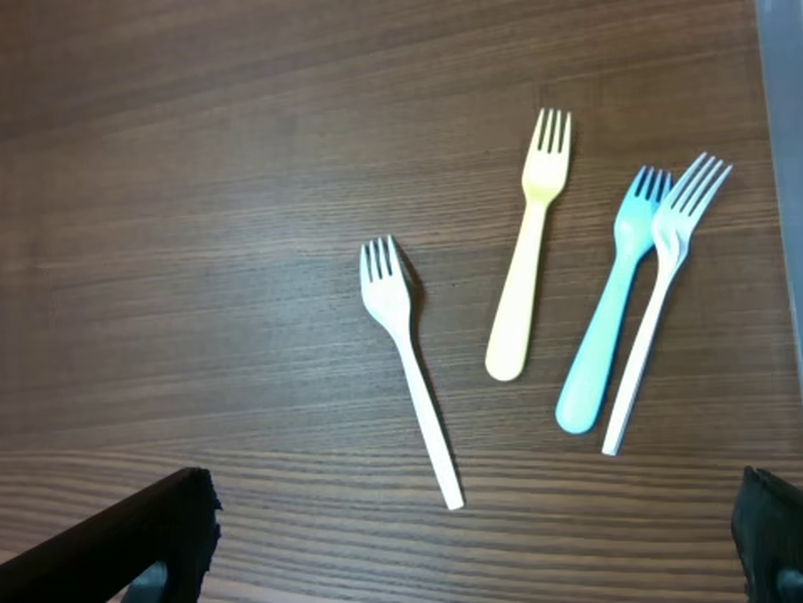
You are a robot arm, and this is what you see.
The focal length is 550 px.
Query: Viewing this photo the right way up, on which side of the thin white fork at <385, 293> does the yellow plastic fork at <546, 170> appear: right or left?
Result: right
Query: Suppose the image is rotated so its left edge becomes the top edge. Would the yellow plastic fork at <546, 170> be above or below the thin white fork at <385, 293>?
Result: below
